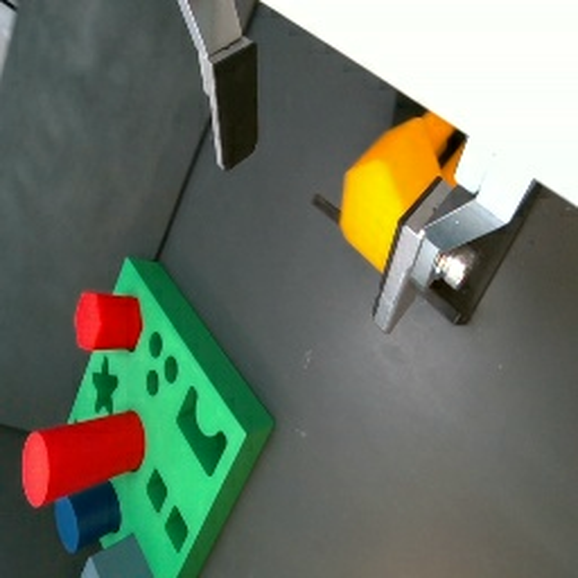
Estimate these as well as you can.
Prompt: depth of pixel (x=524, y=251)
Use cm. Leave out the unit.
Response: 25.7

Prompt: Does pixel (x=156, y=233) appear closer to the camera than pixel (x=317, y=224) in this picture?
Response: No

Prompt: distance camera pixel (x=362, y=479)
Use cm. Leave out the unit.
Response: 31.2

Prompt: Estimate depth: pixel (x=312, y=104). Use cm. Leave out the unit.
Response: 35.7

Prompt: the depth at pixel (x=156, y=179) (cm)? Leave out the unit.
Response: 43.3

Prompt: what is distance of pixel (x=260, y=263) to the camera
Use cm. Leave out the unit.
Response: 38.2

